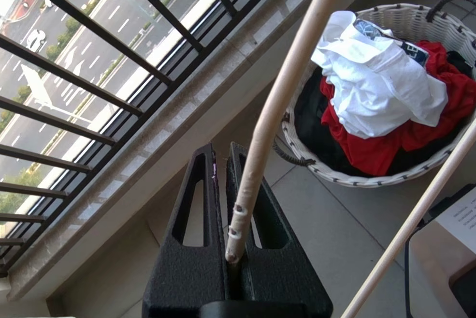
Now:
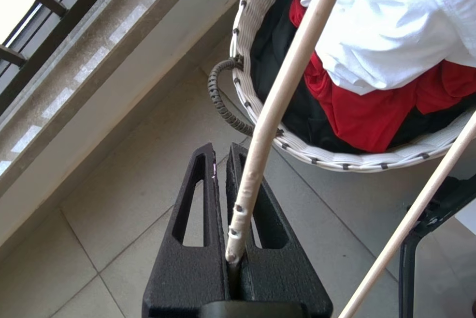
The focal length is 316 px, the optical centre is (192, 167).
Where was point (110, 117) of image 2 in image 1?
[190, 150]
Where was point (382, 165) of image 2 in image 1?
[378, 183]
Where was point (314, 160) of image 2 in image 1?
[335, 180]
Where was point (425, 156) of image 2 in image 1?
[404, 177]
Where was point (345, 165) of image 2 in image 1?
[354, 183]
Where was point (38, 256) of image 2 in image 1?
[126, 256]
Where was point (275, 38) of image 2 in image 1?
[310, 101]
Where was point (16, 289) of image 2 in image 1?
[107, 281]
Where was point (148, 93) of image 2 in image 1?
[218, 133]
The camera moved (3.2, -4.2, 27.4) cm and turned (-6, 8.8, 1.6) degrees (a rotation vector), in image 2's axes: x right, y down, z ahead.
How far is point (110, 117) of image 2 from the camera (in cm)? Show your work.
In image 1: (190, 150)
Lens distortion: small
Without the rotation = (190, 150) rotated by (6, -8.8, -1.6) degrees = (140, 117)
Disparity in x = 140 - 110 = 30 px
Pixels from centre = 140 - 192 = -52 px
Depth = (focal length * move right - pixels from centre * move ahead) / disparity = (316 * 3.2 - (-52) * 27.4) / 30 = (1011.2 - (-1424.8)) / 30 = 2436 / 30 = 81.2 cm
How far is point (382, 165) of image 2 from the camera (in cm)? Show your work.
In image 1: (378, 183)
Lens distortion: small
Without the rotation = (378, 183) rotated by (6, -8.8, -1.6) degrees = (318, 146)
Disparity in x = 318 - 382 = -64 px
Pixels from centre = 318 - 192 = 126 px
Depth = (focal length * move right - pixels from centre * move ahead) / disparity = (316 * 3.2 - 126 * 27.4) / (-64) = (1011.2 - 3452.4) / (-64) = -2441.2 / (-64) = 38.1 cm
